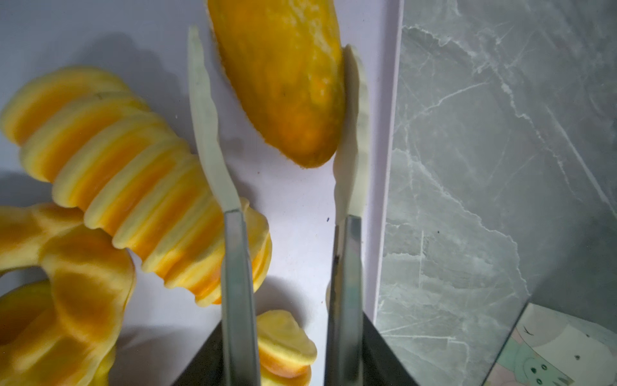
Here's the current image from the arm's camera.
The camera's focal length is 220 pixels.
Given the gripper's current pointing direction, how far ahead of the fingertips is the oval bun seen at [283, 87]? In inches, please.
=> 1.6 inches.
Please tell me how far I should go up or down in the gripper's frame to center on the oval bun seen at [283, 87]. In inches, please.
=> Up: 3.3 inches.
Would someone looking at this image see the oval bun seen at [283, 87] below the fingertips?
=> No.
